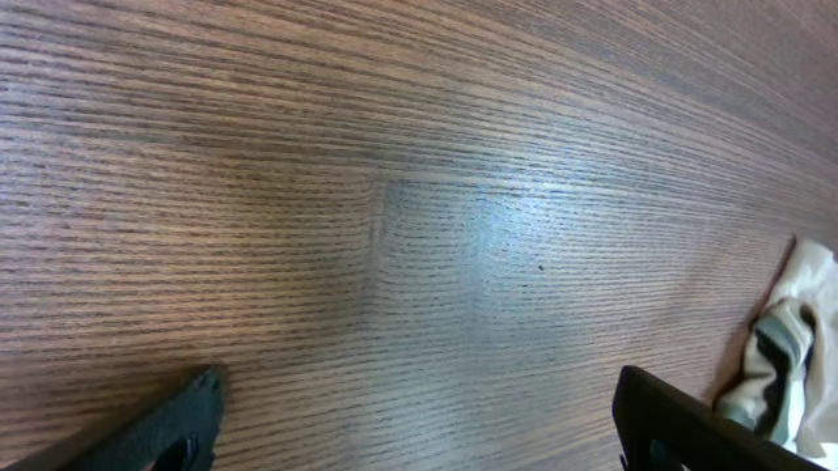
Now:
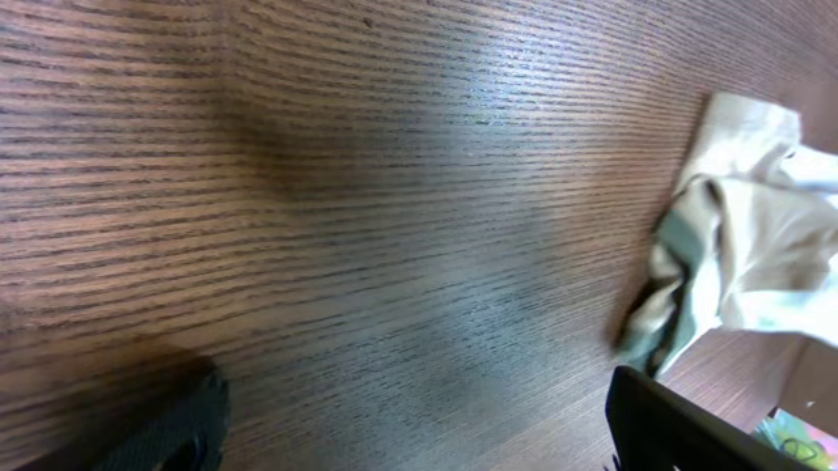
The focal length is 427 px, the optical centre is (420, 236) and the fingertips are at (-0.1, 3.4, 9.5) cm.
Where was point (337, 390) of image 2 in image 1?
out of view
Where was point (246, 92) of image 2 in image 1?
[477, 314]
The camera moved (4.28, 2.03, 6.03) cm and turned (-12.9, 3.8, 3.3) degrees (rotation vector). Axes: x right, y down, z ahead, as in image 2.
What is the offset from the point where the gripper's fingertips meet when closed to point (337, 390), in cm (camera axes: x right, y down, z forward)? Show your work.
In image 1: out of view, so can't triangulate
Depth by eye ≈ 11.9 cm
Right of the camera = (x - centre x) · depth / focal length = (337 - 420) · 11.9 / 427 = -2.3 cm
Down from the camera = (y - centre y) · depth / focal length = (390 - 236) · 11.9 / 427 = 4.3 cm
From the fingertips = (right, down, depth) - fingertips = (-2.3, 4.3, 11.9) - (-0.1, 3.4, 9.5) = (-2.2, 0.9, 2.4) cm
Between the fingers? no
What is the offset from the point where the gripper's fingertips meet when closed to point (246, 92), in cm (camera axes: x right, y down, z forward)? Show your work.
In image 1: (477, 314)
Lens distortion: small
Without the rotation = (477, 314) rotated by (12.9, -3.8, -3.3) degrees = (449, 214)
Parallax in x = 449 - 246 = 203 px
Pixels from centre = 449 - 420 = 29 px
Depth = (focal length · move right - pixels from centre · move ahead) / parallax = (427 · 4.28 - 29 · 6.03) / 203 = (1827.56 - 174.87) / 203 = 1652.69 / 203 = 8.1 cm
Right of the camera = (x - centre x) · depth / focal length = (246 - 420) · 8.1 / 427 = -3.3 cm
Down from the camera = (y - centre y) · depth / focal length = (92 - 236) · 8.1 / 427 = -2.7 cm
From the fingertips = (right, down, depth) - fingertips = (-3.3, -2.7, 8.1) - (-0.1, 3.4, 9.5) = (-3.2, -6.1, -1.4) cm
Between the fingers? no
